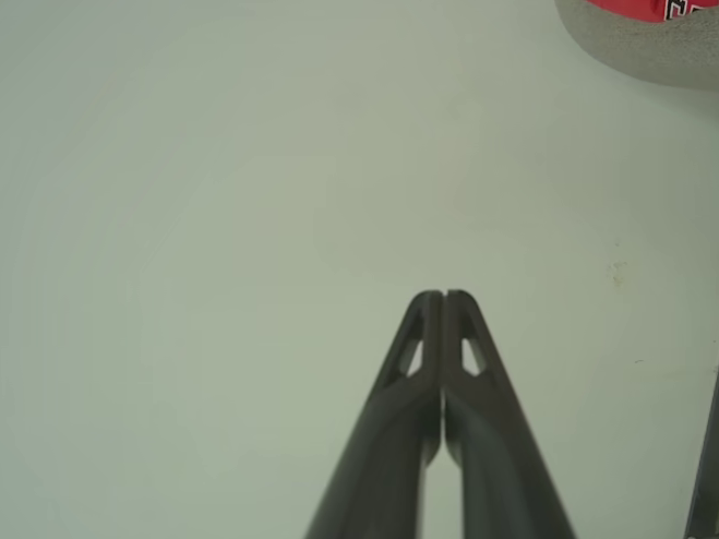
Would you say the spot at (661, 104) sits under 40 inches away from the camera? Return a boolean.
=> True
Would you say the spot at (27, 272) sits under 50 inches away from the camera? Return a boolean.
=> True
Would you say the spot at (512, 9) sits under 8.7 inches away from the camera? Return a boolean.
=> False
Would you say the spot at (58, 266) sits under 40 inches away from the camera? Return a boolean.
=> True
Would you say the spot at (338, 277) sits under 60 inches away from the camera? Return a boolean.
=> True
